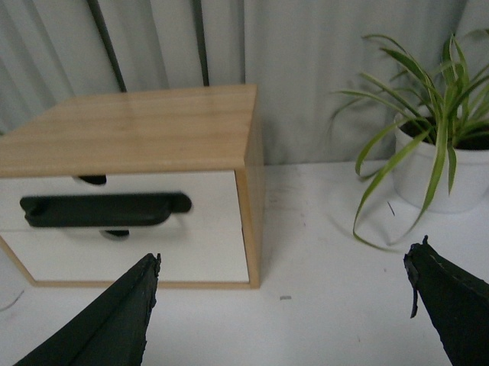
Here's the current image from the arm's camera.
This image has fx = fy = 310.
Moving the plain white drawer seen at (192,260) toward the white pot seen at (467,181): is that a move to the left or to the right in this view? right
Versus the long black bar handle, is the plain white drawer seen at (192,260) further right or further left in the image? right
In which direction, left or right, would the wooden cabinet seen at (146,130) need to slide to be horizontally centred in this wrist-camera image? right
With the plain white drawer seen at (192,260) as the goal, is the required motion of the semicircular notch to the left or to the right in the image? right
Using the plain white drawer seen at (192,260) as the anchor, which vertical direction in the image is the semicircular notch? Answer up or down. up
Compared to the long black bar handle, is the wooden cabinet seen at (146,130) down or up on screen? up
Moving the white pot seen at (467,181) toward the plain white drawer seen at (192,260): up or down, as seen in the picture? down
